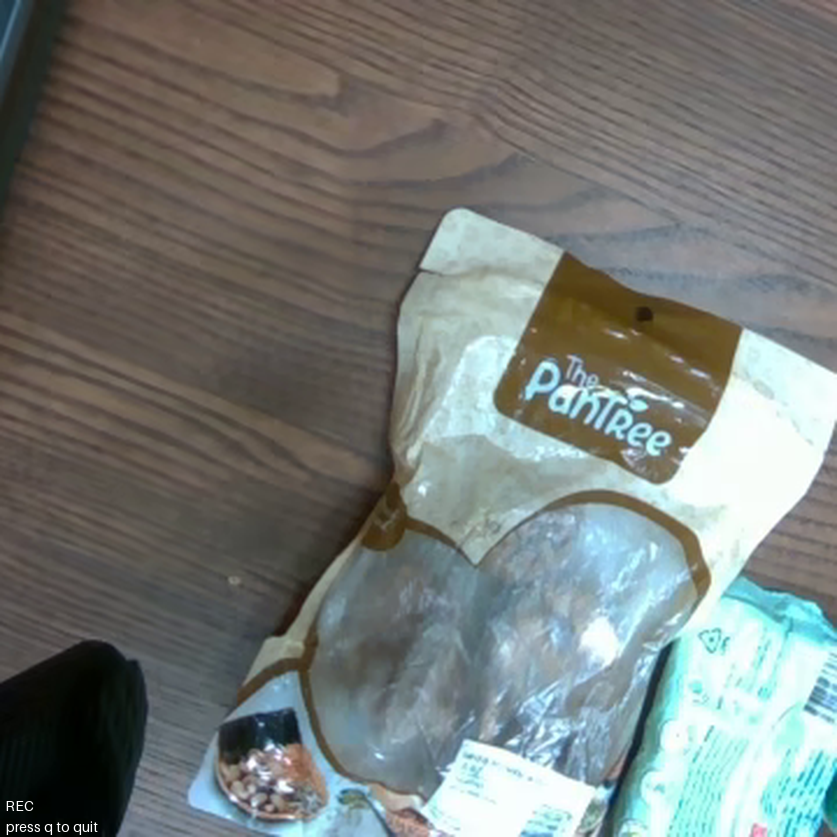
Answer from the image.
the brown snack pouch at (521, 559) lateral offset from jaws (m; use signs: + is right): +0.008
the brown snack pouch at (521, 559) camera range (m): 0.243
